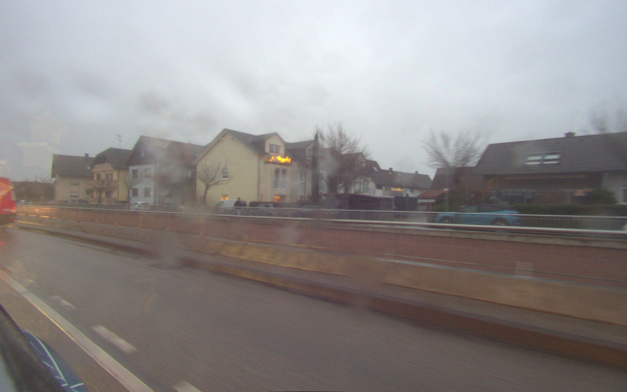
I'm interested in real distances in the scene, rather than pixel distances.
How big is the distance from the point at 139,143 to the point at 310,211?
39.3m

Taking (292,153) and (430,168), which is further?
(292,153)

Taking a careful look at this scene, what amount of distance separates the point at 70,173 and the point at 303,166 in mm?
63726

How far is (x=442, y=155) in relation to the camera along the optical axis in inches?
573

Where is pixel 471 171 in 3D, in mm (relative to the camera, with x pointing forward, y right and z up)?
(14911, 7463, 1055)

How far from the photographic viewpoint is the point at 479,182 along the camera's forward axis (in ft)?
95.8

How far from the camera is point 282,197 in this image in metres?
35.8

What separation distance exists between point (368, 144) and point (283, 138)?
32.5 ft

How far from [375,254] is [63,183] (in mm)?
78708

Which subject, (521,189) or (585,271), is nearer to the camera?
(585,271)

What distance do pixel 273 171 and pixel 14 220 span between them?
72.7 ft

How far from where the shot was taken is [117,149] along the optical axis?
56254 millimetres

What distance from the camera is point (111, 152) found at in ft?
181

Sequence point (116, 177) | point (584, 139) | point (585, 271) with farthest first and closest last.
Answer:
1. point (116, 177)
2. point (584, 139)
3. point (585, 271)

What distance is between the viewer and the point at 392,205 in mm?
33100

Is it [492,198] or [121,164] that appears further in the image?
[121,164]

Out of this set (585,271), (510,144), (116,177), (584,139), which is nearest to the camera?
(585,271)

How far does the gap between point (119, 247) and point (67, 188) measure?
248 ft

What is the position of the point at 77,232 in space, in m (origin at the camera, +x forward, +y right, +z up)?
(14.75, -10.47, -1.65)

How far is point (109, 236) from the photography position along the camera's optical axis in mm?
12922

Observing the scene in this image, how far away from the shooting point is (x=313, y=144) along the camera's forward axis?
116 feet

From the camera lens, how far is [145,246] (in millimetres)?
10527

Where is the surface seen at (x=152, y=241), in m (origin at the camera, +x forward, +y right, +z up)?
(10.84, -5.19, -1.52)
